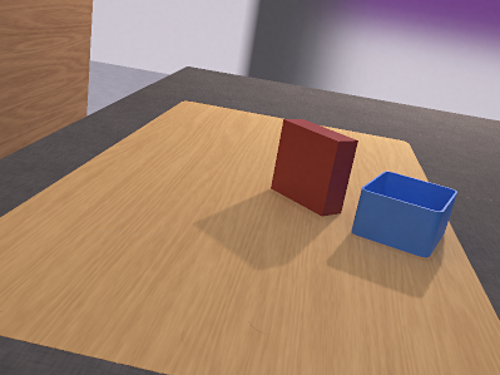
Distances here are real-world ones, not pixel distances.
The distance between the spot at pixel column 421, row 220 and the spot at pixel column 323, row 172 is 9.7 centimeters.
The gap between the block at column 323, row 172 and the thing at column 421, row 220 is 2.1 centimeters.
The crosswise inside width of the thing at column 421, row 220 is 6.4 centimeters.
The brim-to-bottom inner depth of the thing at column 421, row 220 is 3.8 centimeters.
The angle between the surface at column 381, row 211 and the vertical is 0 deg.
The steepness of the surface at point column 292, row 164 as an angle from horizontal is 90 deg.
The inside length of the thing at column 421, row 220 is 7.9 centimeters.
